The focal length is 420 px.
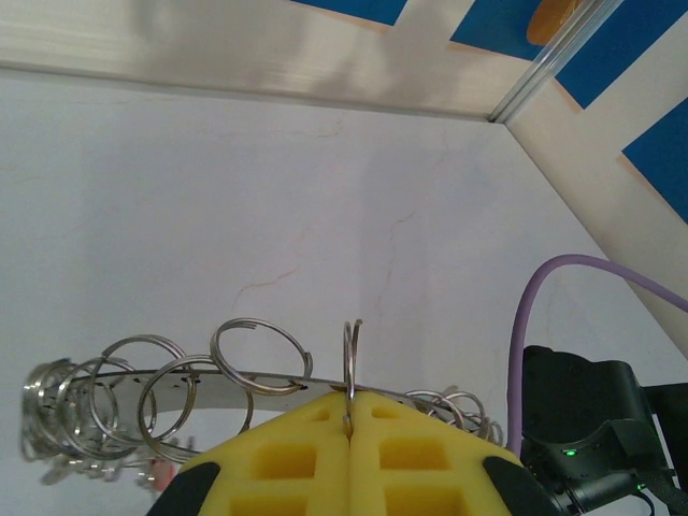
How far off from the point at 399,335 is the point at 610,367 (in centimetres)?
25.2

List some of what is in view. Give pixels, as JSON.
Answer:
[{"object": "keyring", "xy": [246, 382]}]

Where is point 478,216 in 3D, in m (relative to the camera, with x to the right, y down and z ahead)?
(0.216, -0.065, 0.678)

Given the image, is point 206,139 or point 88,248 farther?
point 206,139

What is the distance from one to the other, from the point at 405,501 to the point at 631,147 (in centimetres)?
90.1

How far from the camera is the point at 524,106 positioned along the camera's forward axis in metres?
0.916

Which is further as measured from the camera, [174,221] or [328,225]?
[328,225]

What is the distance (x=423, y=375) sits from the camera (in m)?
0.456

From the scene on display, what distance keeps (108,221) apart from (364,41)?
0.463 metres

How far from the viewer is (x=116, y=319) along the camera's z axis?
354 mm

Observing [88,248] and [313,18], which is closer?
[88,248]

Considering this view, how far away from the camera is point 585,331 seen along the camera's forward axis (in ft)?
2.054

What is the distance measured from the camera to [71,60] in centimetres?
49.2

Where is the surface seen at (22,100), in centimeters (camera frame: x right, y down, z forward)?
(-33.5, -16.3, 43.5)

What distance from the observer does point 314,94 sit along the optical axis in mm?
690

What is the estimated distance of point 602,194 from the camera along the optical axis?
0.809 m

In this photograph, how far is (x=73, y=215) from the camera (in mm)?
389

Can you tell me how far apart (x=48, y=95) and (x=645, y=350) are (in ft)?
2.912
